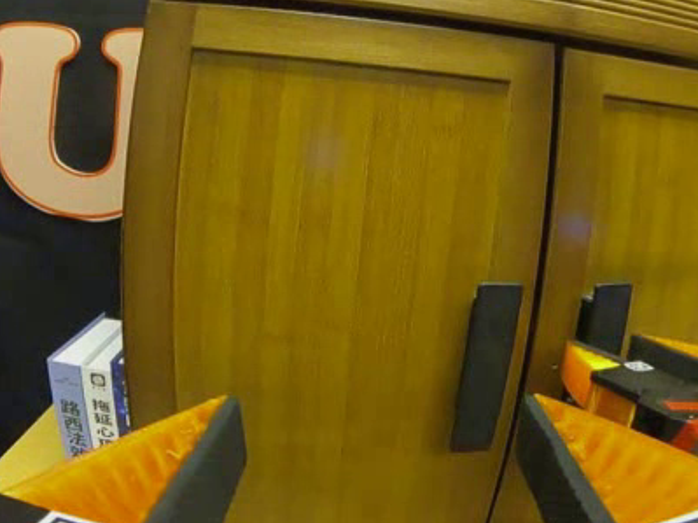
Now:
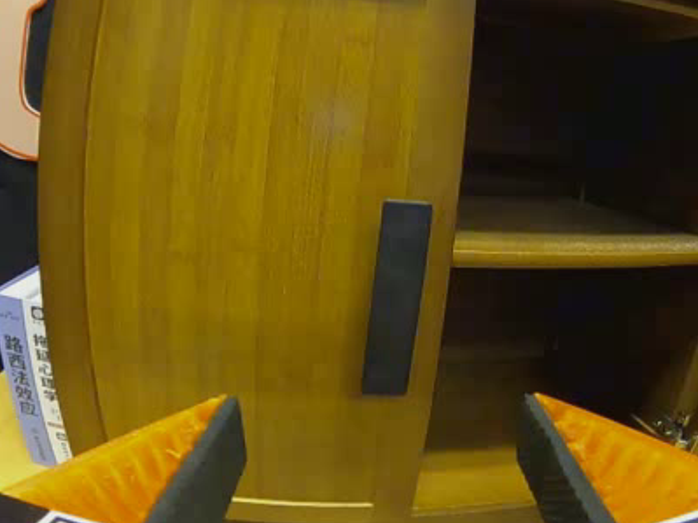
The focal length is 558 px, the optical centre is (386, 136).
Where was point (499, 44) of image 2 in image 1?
hidden
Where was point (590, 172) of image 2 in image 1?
hidden
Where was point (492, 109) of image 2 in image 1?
hidden
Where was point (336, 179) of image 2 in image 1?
[426, 261]
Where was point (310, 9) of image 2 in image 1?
[401, 99]
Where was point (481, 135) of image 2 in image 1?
hidden
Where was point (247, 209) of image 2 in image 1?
[341, 291]
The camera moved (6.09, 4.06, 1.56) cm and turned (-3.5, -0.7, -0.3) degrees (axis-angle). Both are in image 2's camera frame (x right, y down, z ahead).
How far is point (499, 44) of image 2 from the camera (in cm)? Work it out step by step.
Match in image 1: hidden, so can't triangulate
Depth by eye ~ 70.8 cm
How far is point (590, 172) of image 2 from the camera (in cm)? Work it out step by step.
Match in image 1: hidden, so can't triangulate
Depth by eye ~ 71.9 cm
